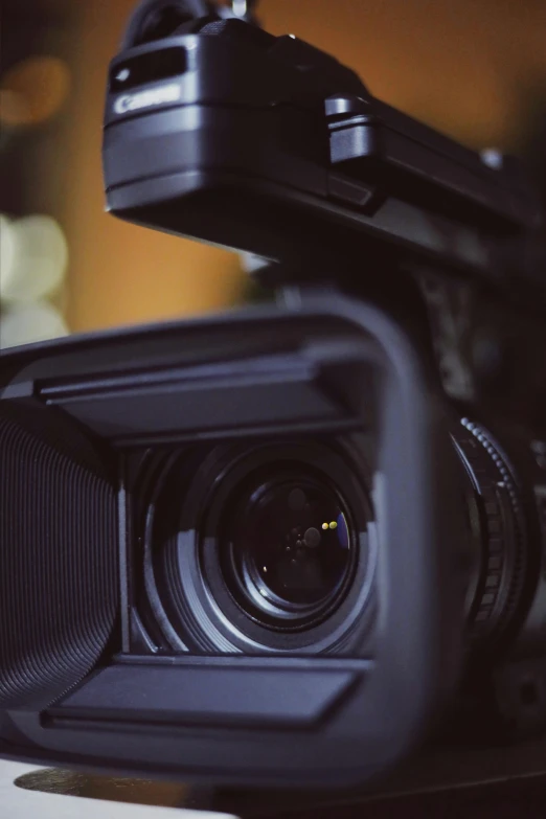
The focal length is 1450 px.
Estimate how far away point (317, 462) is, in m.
0.375
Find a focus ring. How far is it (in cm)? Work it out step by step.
Location: (495, 531)
Opposite edges: (482, 427), (501, 632)
Span in pixels = sqrt((501 - 482)^2 + (632 - 427)^2) = 206 px
True span ≈ 5.3 cm
Depth = focal length * true span / span in pixels = 1450 * 5.3 / 206 = 37.3 cm
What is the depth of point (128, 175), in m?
0.371
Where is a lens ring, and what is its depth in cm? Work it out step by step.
Location: (198, 546)
Opposite edges: (145, 575), (373, 521)
Span in pixels = sqrt((373 - 145)^2 + (575 - 521)^2) = 234 px
True span ≈ 6.3 cm
Depth = focal length * true span / span in pixels = 1450 * 6.3 / 234 = 39.0 cm
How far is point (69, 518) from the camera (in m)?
0.381
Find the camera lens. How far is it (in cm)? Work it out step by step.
Location: (289, 550)
Opposite edges: (282, 628), (295, 475)
Span in pixels = sqrt((295 - 282)^2 + (628 - 475)^2) = 154 px
True span ≈ 4.0 cm
Depth = focal length * true span / span in pixels = 1450 * 4.0 / 154 = 37.7 cm
